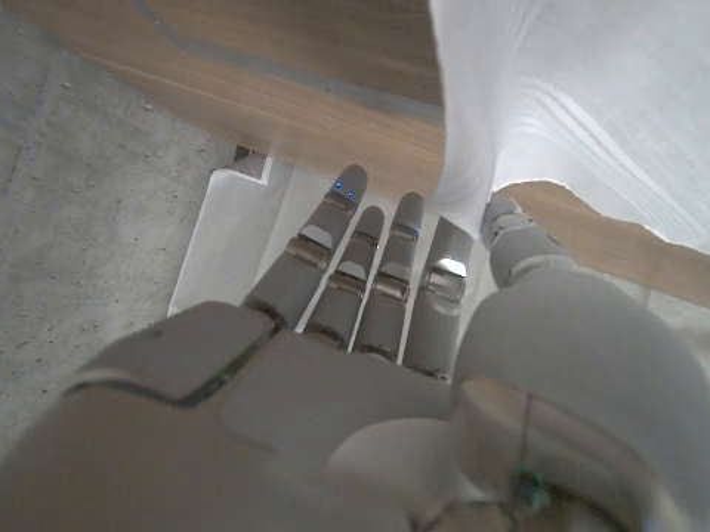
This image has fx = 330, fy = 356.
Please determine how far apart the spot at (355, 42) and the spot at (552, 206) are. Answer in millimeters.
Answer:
Close to 181 millimeters.
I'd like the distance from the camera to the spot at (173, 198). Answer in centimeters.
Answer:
I'd say 54.4 centimeters.
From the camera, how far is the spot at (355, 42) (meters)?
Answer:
About 0.161 meters.
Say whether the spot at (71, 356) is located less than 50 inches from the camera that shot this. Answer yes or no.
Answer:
Yes
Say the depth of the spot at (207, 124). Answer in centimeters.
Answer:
It's about 47.0 centimeters away.
